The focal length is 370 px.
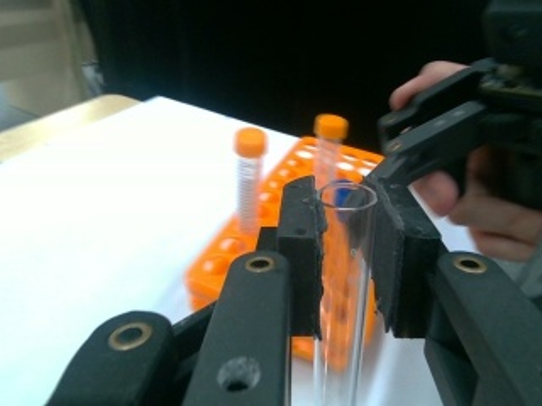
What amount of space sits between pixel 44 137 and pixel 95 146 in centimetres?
9.6

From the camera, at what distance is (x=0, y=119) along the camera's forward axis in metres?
1.88

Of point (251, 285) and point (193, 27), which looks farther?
point (193, 27)

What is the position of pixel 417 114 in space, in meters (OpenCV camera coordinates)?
(0.070, -0.042, 0.169)

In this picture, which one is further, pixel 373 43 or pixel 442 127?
pixel 373 43

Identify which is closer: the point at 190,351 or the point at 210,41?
the point at 190,351

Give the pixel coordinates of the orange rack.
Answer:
(217, 271)

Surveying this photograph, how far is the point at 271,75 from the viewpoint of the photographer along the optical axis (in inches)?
46.26

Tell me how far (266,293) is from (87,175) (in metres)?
0.40

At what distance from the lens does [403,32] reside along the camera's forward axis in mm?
902

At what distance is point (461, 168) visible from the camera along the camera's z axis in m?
0.17

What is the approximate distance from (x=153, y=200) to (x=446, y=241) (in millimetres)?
298

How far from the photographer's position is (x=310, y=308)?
0.281 feet

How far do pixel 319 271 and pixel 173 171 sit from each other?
370 millimetres

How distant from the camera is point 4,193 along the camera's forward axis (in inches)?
14.88

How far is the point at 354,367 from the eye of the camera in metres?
0.10

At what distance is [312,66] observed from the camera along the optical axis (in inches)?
42.55

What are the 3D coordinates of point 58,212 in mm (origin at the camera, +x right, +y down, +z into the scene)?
(-197, 9, 361)
